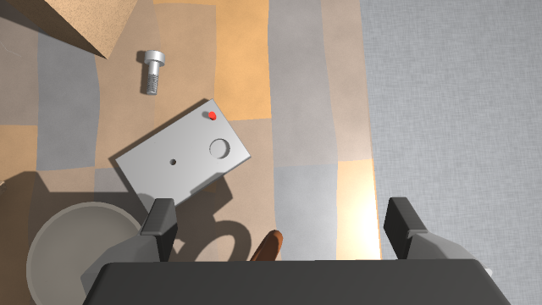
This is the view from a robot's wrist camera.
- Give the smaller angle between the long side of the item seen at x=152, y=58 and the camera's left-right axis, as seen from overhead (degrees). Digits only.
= 88
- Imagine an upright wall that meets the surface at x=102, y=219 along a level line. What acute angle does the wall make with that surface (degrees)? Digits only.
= 46
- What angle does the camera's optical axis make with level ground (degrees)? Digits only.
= 82
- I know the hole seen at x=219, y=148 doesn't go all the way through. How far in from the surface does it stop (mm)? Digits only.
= 5
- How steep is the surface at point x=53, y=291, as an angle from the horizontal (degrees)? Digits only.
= 57
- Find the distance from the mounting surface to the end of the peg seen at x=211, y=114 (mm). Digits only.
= 8
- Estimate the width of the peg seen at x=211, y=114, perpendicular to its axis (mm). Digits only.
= 5
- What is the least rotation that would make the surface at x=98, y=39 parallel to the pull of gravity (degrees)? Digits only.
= 0
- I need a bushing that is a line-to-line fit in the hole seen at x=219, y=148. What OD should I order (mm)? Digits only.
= 16
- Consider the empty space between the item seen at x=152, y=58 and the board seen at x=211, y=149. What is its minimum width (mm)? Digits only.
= 27
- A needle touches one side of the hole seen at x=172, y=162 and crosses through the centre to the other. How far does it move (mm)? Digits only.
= 5
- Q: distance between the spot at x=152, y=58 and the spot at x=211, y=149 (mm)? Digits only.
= 83
